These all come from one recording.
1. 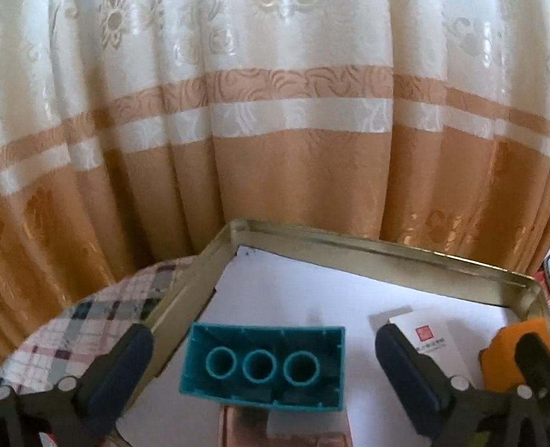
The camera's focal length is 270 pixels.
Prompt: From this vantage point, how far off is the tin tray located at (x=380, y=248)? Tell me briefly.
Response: 0.204 metres or so.

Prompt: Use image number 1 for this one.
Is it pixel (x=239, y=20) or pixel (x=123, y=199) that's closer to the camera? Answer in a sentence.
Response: It looks like pixel (x=239, y=20) is nearer.

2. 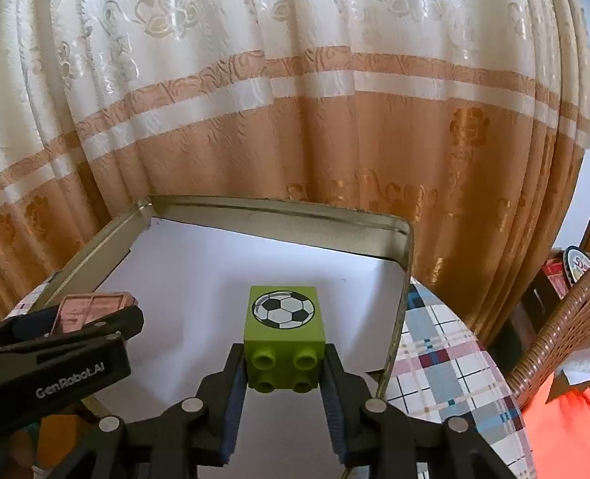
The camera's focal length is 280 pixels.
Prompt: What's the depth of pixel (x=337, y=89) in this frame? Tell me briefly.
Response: 0.303 metres from the camera.

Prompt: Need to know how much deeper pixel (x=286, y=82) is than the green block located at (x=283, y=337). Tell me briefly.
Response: Around 0.228 metres deeper.

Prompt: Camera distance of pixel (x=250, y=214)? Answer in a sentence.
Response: That's 0.251 metres.

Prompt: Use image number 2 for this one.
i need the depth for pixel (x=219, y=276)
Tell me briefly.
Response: About 0.229 metres from the camera.

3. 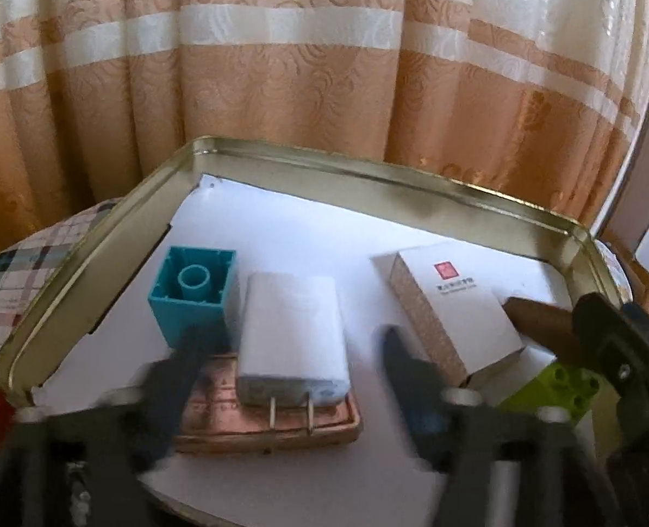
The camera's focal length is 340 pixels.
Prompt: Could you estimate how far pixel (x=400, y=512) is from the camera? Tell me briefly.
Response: Approximately 0.103 metres.

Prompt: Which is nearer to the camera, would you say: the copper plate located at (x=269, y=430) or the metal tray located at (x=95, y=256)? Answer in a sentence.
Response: I'd say the copper plate.

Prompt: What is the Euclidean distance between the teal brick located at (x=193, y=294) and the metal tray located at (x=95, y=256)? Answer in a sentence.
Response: It's about 0.064 metres.

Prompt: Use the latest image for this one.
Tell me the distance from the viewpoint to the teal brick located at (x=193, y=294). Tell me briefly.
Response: Somewhere near 0.125 metres.

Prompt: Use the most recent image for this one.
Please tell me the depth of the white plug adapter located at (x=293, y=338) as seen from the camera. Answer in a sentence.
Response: The depth is 0.117 metres.

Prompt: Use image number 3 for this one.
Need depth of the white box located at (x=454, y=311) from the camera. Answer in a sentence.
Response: The camera is 0.149 metres from the white box located at (x=454, y=311).

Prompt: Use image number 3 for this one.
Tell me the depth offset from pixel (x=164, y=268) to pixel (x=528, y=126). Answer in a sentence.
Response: Pixel (x=528, y=126) is 0.336 metres farther back.

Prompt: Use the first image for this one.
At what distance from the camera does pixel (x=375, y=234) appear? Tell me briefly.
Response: 0.308 metres or so.

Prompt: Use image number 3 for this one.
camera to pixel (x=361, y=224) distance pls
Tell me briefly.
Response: Around 0.222 metres.

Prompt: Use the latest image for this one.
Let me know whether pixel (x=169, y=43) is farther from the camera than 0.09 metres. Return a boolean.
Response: True

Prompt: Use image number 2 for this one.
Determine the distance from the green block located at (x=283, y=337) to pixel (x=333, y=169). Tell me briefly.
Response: About 0.306 metres, straight-line.

